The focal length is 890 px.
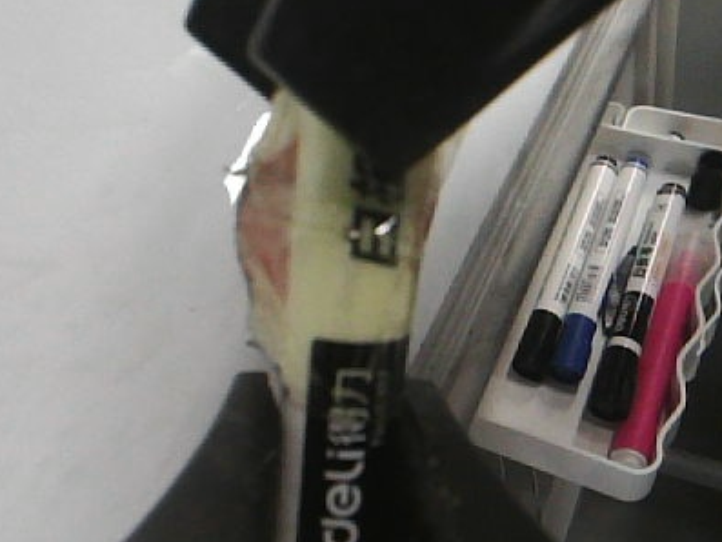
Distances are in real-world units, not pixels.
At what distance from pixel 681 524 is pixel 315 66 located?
102.7cm

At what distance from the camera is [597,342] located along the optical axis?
1.412 feet

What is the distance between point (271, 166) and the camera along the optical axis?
103mm

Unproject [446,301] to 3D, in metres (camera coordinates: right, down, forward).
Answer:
(0.023, 0.008, 0.247)

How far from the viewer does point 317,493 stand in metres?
0.10

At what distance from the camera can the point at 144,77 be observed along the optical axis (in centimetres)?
20.7

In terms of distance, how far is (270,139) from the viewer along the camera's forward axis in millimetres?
103

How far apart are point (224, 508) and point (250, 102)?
15.3 cm

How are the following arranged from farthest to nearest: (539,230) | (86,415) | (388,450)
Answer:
(539,230) → (86,415) → (388,450)

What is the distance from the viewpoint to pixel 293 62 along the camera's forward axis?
0.08 metres

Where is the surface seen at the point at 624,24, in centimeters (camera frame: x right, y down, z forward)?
(9.8, -9.2, 33.1)

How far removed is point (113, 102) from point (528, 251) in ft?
0.42

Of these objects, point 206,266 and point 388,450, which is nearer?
point 388,450

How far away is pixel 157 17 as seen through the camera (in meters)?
0.21

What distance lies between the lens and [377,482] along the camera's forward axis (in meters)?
0.10

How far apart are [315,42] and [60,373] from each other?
0.12 meters

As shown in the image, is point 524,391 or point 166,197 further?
point 524,391

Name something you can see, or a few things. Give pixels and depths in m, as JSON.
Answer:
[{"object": "white tray", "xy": [555, 455], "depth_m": 0.389}]
